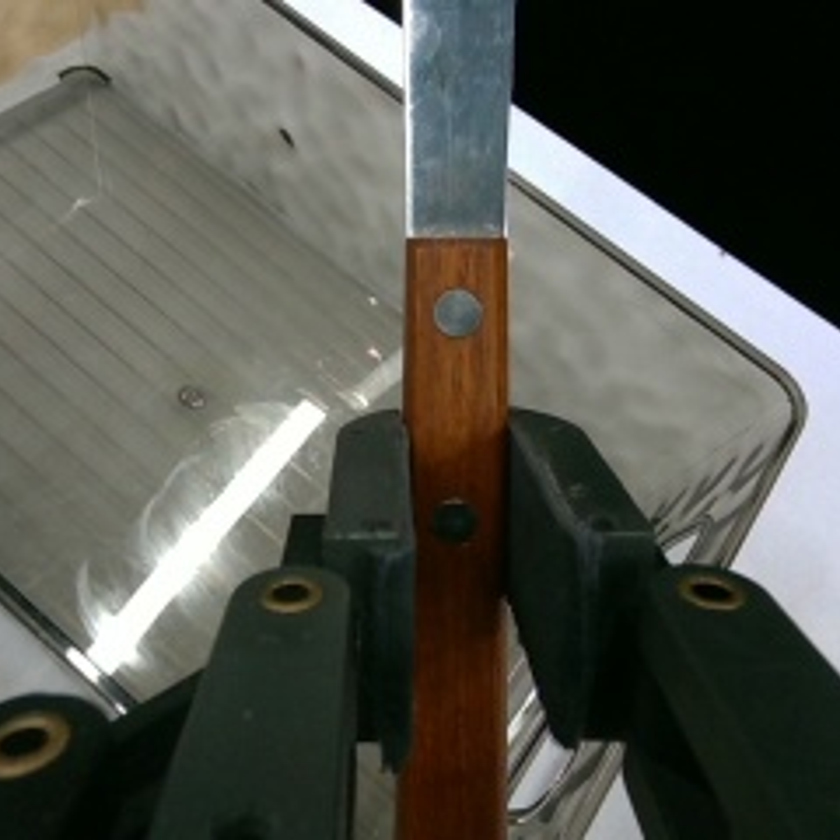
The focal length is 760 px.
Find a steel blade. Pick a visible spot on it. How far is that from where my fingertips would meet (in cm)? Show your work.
Where the fingertips would meet: pixel (460, 463), depth: about 11.2 cm
Steel blade: pixel (456, 106), depth: about 8.4 cm
Ahead = object depth - fingertip depth = 8.4 - 11.2 = -2.8 cm
Right of the fingertips: about -0.3 cm
Down from the fingertips: about -4.1 cm
Straight-line distance = sqrt(ahead^2 + right^2 + down^2) = sqrt((-2.8)^2 + (-0.3)^2 + (-4.1)^2) = 5.0 cm
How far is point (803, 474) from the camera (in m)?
0.27
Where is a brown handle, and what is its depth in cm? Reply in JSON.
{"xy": [456, 376], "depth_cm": 8.8}
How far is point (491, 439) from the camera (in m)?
0.09
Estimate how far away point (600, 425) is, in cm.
23.7
